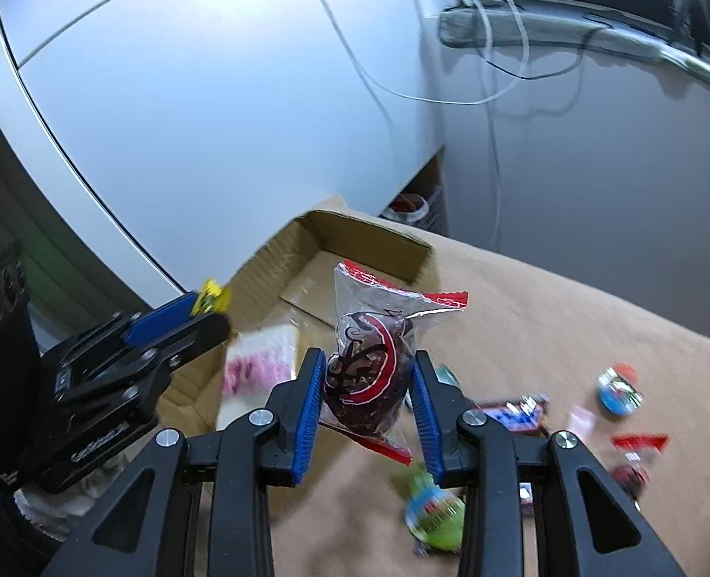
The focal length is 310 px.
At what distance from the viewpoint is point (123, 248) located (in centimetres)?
26.1

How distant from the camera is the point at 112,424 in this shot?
0.086 m

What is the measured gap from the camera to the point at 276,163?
1.244ft

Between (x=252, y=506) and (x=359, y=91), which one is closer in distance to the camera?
(x=252, y=506)

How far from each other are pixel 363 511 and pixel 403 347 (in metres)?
0.175

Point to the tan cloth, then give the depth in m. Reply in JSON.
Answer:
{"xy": [563, 324], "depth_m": 0.230}

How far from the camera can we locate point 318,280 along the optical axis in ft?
1.116

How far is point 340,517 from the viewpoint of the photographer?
0.636 feet

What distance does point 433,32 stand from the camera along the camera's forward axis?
448 millimetres

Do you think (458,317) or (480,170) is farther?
(480,170)

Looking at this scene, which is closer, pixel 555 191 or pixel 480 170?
pixel 555 191

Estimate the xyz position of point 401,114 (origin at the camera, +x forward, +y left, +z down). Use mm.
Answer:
(523, -87, -329)

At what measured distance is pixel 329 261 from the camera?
1.159 feet

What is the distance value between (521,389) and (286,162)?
0.380m

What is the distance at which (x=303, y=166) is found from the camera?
1.360 ft

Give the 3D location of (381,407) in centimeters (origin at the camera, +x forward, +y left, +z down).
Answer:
(10.0, -0.9, 4.0)

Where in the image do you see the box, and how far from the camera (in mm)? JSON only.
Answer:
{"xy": [360, 235], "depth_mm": 303}

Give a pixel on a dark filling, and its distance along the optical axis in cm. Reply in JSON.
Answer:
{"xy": [368, 365], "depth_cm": 10.1}

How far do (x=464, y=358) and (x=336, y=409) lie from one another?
17.3 cm

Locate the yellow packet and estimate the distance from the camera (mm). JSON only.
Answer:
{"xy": [212, 298], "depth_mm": 171}

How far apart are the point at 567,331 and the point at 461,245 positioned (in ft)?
0.470
